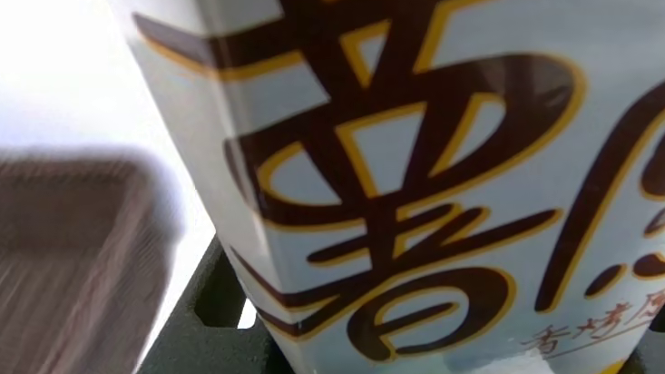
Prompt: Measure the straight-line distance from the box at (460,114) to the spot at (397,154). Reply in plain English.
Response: The distance is about 0.006 metres.

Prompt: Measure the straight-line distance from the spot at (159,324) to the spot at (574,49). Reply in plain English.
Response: The distance is about 0.492 metres.

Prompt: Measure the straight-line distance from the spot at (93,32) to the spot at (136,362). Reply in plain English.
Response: The distance is about 0.250 metres.

